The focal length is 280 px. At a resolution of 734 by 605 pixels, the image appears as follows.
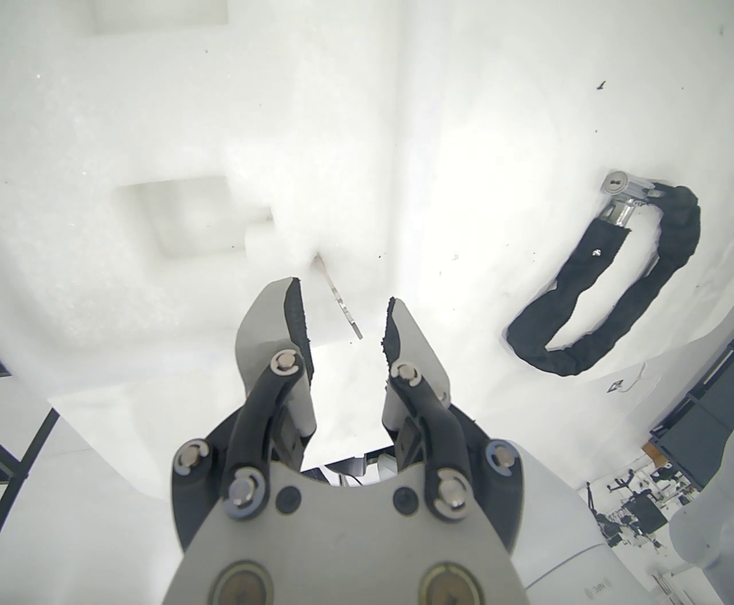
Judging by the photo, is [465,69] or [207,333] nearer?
[465,69]

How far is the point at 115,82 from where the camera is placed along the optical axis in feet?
0.339

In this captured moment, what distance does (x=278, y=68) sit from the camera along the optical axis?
11.7 cm

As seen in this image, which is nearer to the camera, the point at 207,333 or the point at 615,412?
the point at 207,333

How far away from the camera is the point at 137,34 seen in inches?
3.82

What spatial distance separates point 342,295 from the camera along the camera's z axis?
0.193 meters

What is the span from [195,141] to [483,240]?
0.624 feet

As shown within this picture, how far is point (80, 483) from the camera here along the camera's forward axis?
3.355 feet

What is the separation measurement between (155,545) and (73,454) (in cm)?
75.2

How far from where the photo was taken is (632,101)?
0.563 ft

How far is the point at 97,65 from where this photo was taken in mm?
99

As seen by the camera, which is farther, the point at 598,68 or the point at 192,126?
the point at 598,68

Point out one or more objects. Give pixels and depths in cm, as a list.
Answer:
- thin metal key (340, 298): 19.1 cm
- keyhole (619, 184): 19.4 cm
- white foam block (143, 144): 11.8 cm

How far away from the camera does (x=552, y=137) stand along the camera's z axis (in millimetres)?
172

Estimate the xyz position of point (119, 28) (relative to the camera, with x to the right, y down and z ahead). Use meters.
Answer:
(-0.092, -0.110, 0.094)

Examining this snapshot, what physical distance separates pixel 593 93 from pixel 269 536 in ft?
0.905

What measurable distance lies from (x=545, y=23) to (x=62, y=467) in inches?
66.94

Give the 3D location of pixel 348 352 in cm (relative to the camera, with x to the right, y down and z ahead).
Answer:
(-0.2, 3.7, 22.4)
